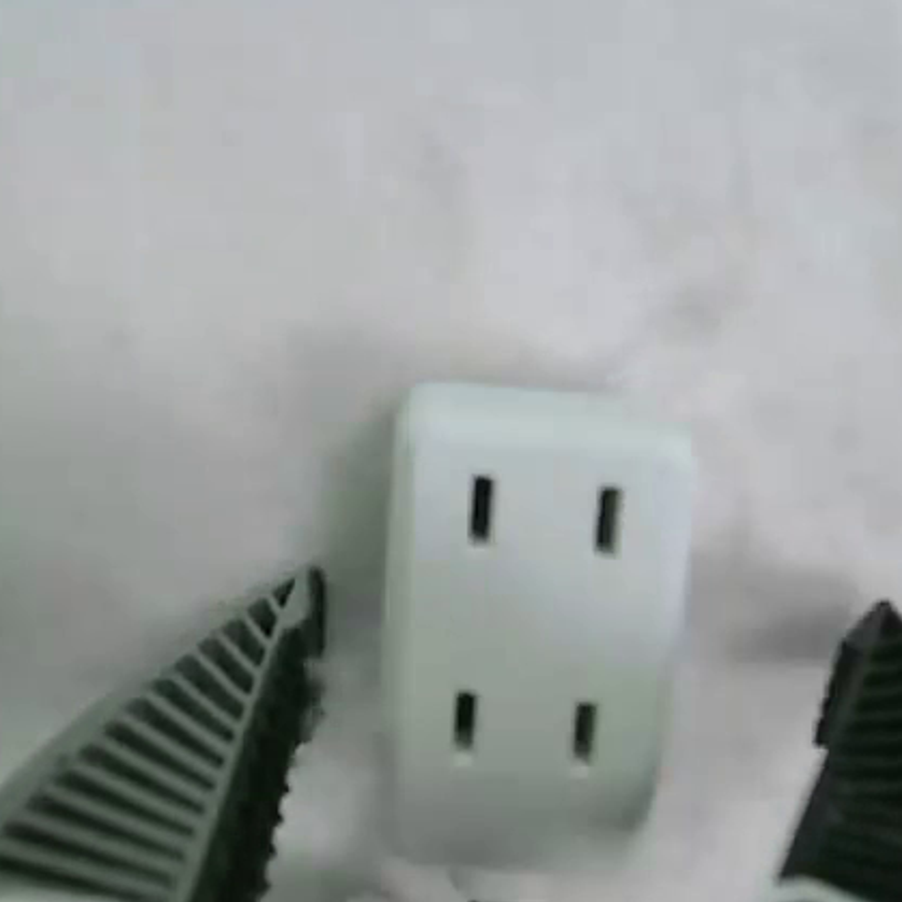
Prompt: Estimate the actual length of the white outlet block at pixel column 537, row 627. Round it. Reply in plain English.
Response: 0.06 m.

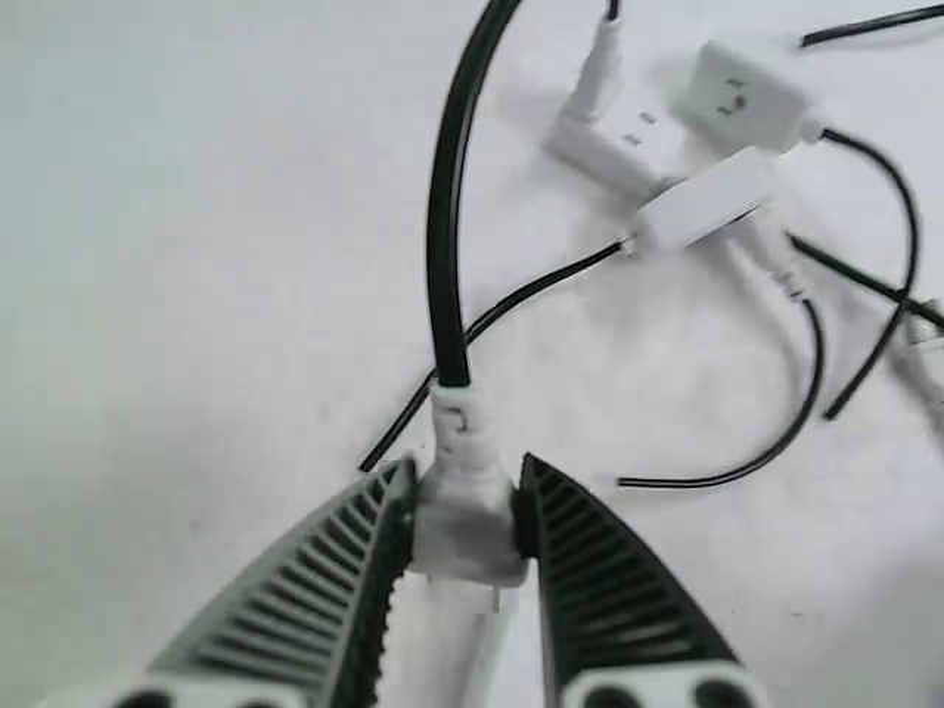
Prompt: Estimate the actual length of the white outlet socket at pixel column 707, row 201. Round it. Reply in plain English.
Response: 0.05 m.

